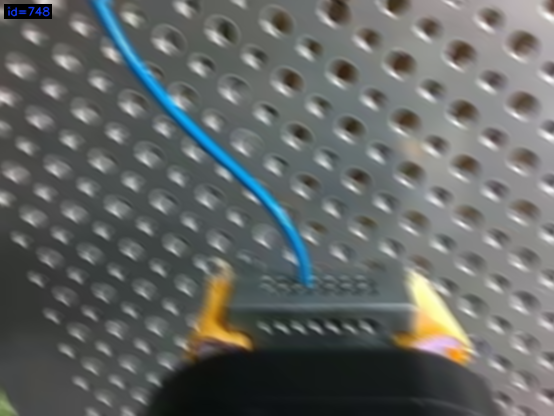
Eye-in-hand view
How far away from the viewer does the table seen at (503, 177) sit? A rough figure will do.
The table seen at (503, 177) has a depth from the camera of 7 inches.
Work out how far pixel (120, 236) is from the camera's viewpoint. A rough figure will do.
Pixel (120, 236) appears at a camera distance of 9 inches.
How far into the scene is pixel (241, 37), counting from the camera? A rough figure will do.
The range from the camera to pixel (241, 37) is 7 inches.
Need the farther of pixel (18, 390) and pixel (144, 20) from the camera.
Given pixel (18, 390) and pixel (144, 20), the farther one from the lens is pixel (18, 390).
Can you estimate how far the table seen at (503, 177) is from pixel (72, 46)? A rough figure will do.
The distance of pixel (72, 46) from the table seen at (503, 177) is about 7 inches.
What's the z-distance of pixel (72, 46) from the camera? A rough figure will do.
The z-distance from the camera to pixel (72, 46) is 8 inches.
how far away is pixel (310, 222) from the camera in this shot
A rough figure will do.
The distance between the lens and pixel (310, 222) is 8 inches.
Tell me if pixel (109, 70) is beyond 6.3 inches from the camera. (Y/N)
Y.
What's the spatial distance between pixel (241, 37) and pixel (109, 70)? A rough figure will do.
Between pixel (241, 37) and pixel (109, 70), the distance is 2 inches.
